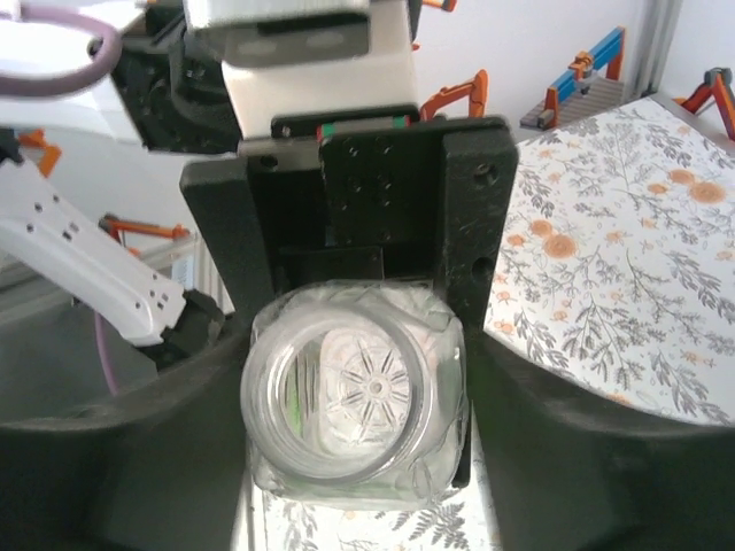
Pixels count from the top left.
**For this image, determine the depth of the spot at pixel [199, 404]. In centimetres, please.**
8.7 centimeters

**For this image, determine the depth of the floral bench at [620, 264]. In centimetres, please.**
54.7 centimeters

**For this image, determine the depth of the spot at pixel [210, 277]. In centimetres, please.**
71.6 centimeters

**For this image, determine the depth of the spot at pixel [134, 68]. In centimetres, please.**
21.0 centimeters

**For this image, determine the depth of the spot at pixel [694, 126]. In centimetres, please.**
66.8 centimeters

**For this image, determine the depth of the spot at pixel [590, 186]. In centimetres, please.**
64.0 centimeters

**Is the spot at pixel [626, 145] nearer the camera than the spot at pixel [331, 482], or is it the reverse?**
the spot at pixel [331, 482]

